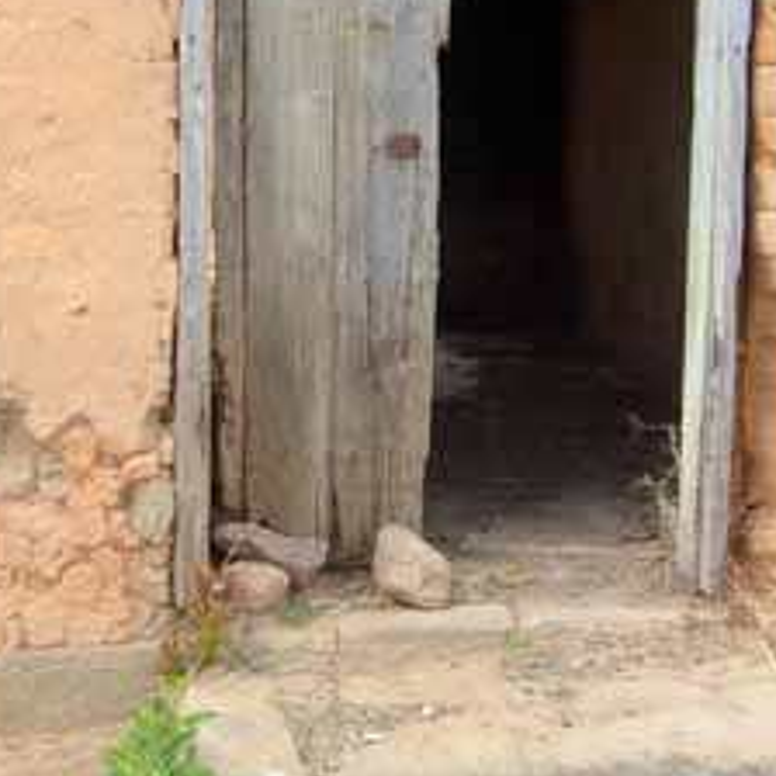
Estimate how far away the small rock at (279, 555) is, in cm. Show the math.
Opposite edges: (213, 538), (324, 567)
Real span ≈ 27.3 cm
Span in the image = √((324 - 213)² + (567 - 538)²) = 115 px
Focal length ≈ 1920 px
Depth = focal length · real span / span in the image = 1920 · 27.3 / 115 = 455.8 cm
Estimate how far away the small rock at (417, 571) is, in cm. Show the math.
Opposite edges: (408, 527), (408, 607)
Real span ≈ 18.7 cm
Span in the image = 607 - 527 = 80 px
Depth = focal length · real span / span in the image = 1920 · 18.7 / 80 = 448.8 cm
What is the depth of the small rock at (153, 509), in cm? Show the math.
Opposite edges: (153, 476), (153, 544)
Real span ≈ 15.4 cm
Span in the image = 544 - 476 = 68 px
Depth = focal length · real span / span in the image = 1920 · 15.4 / 68 = 434.8 cm
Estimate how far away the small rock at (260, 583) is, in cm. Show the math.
Opposite edges: (222, 586), (291, 586)
Real span ≈ 15.9 cm
Span in the image = 291 - 222 = 69 px
Depth = focal length · real span / span in the image = 1920 · 15.9 / 69 = 442.4 cm
